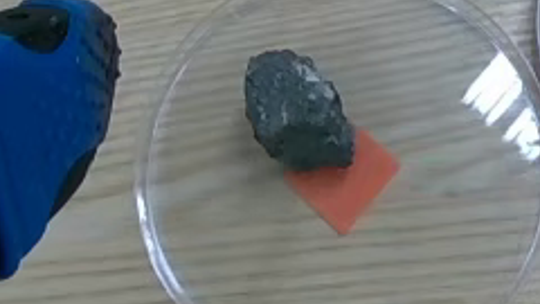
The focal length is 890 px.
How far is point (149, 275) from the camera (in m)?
0.19
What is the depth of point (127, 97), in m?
0.21
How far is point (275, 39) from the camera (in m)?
0.21
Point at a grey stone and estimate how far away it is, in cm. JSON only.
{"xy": [302, 129], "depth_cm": 18.8}
